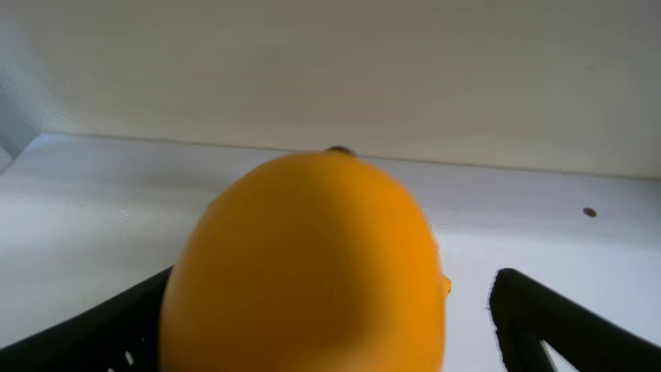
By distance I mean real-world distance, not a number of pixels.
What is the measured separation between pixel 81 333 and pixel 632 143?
11.53 inches

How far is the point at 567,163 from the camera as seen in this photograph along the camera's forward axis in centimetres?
23.1

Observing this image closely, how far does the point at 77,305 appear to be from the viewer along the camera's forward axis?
17.0cm

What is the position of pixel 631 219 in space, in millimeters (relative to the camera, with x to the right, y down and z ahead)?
(198, 21, 213)

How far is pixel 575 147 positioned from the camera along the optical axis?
8.64 inches

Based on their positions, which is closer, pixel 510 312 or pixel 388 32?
pixel 510 312

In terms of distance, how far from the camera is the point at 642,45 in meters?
0.17

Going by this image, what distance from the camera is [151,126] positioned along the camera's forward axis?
0.24 meters

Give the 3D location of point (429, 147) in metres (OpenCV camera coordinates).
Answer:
(0.073, -0.027, 0.229)

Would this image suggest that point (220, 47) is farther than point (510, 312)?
Yes

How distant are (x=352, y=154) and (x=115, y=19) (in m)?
0.16

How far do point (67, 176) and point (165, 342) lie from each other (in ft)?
0.65

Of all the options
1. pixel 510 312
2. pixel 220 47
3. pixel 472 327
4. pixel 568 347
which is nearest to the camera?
pixel 568 347

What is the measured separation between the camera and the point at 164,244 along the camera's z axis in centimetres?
19.3

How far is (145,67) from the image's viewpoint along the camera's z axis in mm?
203

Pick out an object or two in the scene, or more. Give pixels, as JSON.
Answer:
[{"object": "orange toy", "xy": [309, 270]}]

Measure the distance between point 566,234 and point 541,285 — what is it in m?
0.16

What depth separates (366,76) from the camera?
193mm
